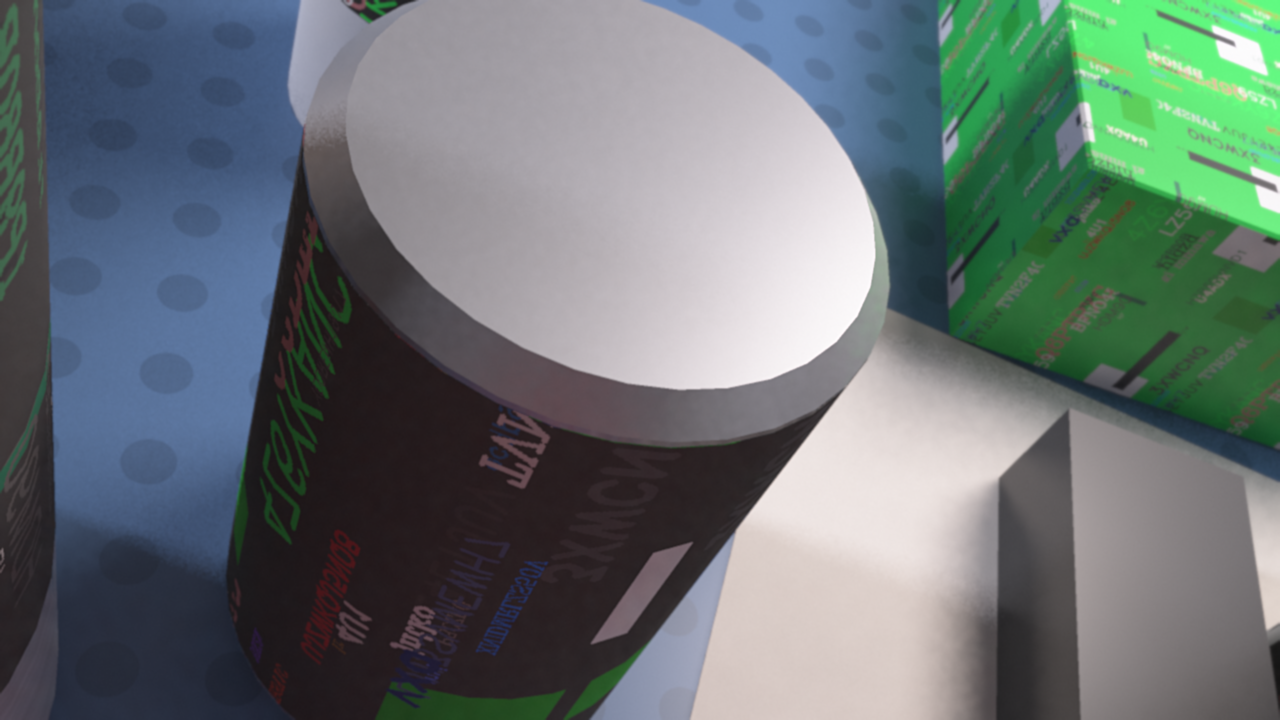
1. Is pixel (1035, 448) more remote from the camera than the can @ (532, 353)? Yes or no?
yes
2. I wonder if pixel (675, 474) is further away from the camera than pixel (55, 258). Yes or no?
no
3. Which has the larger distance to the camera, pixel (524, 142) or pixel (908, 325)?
pixel (908, 325)
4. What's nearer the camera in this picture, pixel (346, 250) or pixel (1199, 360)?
pixel (346, 250)
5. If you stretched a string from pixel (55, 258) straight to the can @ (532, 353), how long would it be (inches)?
6.2 inches
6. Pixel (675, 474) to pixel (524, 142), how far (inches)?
1.7 inches
